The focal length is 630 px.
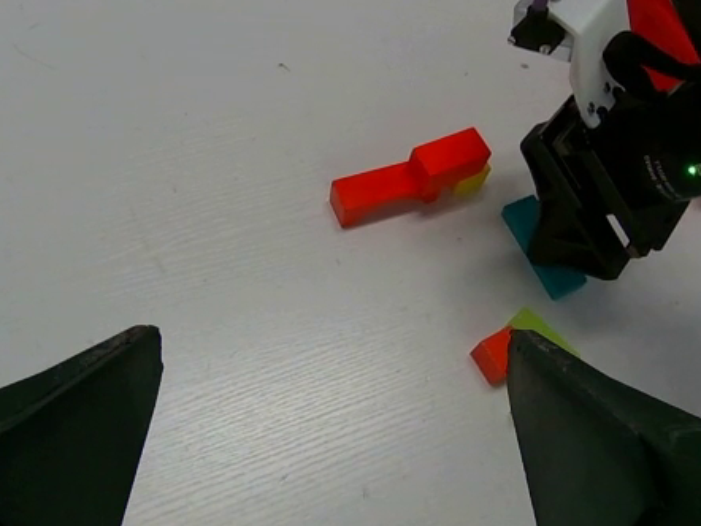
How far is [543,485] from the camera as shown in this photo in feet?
0.39

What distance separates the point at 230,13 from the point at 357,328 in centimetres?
29.2

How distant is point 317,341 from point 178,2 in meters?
0.31

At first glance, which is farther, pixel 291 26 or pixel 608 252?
pixel 291 26

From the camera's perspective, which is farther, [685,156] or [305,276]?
[305,276]

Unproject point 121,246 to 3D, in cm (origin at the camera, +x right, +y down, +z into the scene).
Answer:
(-15.2, -1.1, 41.4)

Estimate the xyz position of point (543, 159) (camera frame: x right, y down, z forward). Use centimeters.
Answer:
(10.5, -5.7, 34.0)

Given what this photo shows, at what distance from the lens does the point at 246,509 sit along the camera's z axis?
35.2cm

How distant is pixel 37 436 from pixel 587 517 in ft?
0.28

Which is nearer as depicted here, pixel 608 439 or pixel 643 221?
pixel 608 439

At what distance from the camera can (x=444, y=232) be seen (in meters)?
0.45

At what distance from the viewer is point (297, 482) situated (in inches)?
14.26

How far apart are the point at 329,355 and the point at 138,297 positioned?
0.420 feet

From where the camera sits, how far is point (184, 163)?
44.8cm

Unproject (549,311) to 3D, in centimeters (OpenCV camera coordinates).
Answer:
(13.9, 3.4, 43.3)

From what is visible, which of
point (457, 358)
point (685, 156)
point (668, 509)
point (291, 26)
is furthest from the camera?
point (291, 26)

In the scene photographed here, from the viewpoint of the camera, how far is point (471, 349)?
0.41 m

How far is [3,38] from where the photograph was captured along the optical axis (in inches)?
18.78

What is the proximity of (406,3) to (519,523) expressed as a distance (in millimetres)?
427

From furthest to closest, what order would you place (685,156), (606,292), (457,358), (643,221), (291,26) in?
(291,26), (606,292), (457,358), (643,221), (685,156)

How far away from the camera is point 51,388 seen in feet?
0.34

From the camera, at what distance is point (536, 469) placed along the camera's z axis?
12.3 cm

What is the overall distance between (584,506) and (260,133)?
1.338 feet
